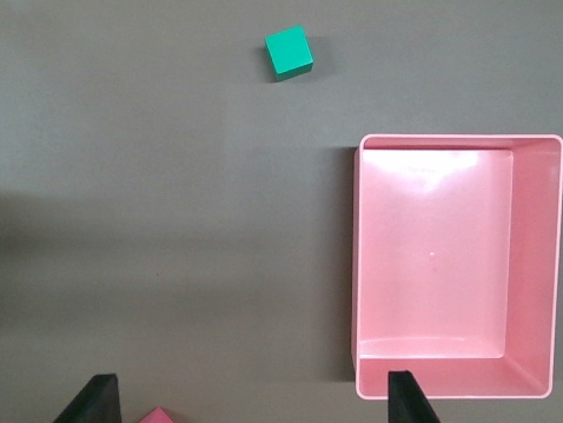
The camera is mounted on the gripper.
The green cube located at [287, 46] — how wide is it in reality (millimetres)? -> ~48 mm
